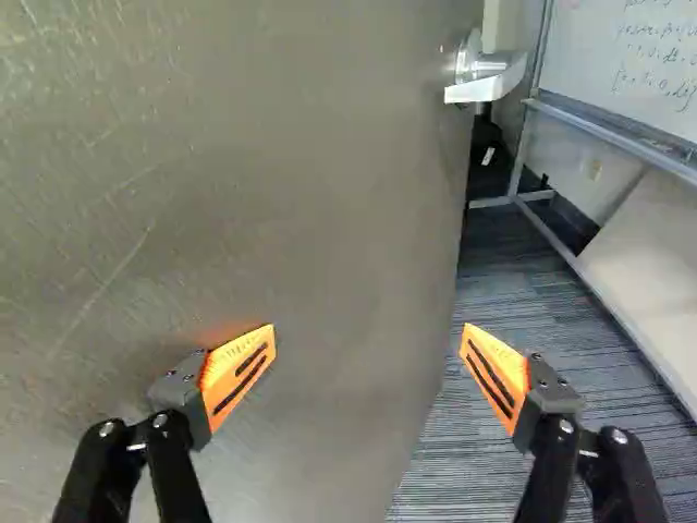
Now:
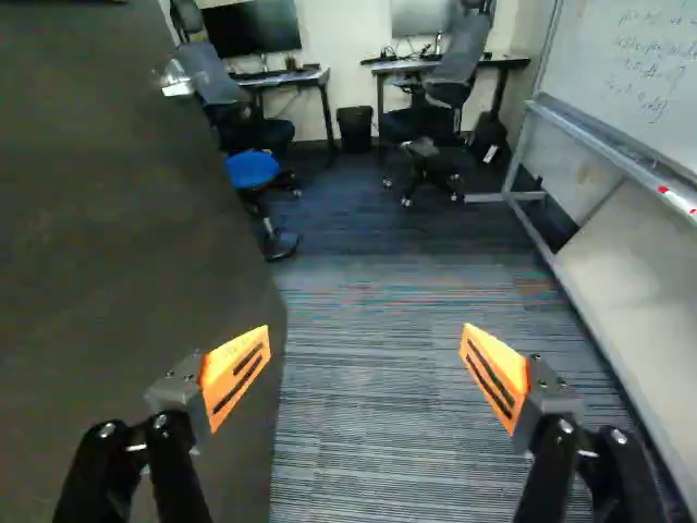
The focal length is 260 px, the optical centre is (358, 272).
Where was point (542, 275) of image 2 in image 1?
[568, 280]
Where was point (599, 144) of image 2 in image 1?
[618, 138]
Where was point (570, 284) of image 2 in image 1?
[600, 289]
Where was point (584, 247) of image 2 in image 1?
[609, 248]
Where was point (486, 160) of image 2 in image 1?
[484, 163]
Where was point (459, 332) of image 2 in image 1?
hidden
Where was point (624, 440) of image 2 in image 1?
on the gripper
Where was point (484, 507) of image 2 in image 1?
out of view
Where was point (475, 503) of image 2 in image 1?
out of view
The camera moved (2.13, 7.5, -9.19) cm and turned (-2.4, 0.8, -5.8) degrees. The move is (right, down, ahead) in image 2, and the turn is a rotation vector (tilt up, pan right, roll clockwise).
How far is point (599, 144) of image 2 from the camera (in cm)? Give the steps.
Same point in image 1: (618, 138)
Lens distortion: too large to triangulate
Depth ≈ 93.5 cm
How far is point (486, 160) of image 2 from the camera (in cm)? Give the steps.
Same point in image 1: (484, 163)
Lens distortion: small
Corrected for the turn = (484, 163) rotated by (2.4, -0.8, 5.8) degrees = (493, 164)
Shift in x = 493 - 486 = 7 px, too small to triangulate
Depth ≈ 232.3 cm
